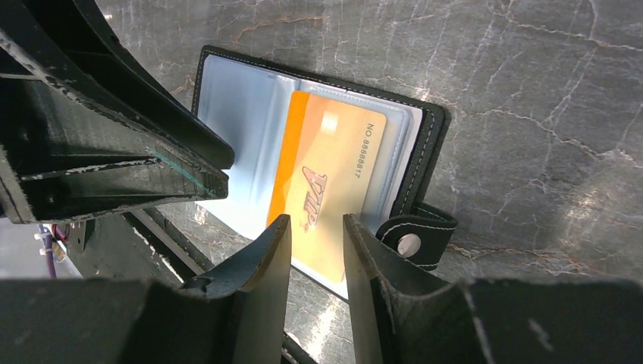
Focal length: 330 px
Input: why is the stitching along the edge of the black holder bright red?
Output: the stitching isn't red, it's white or pale.
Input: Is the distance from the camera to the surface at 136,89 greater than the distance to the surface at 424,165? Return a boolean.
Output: True
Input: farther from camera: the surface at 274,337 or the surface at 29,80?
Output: The surface at 29,80
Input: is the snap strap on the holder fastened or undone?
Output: undone
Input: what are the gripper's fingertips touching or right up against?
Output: a gold-orange card in a black holder
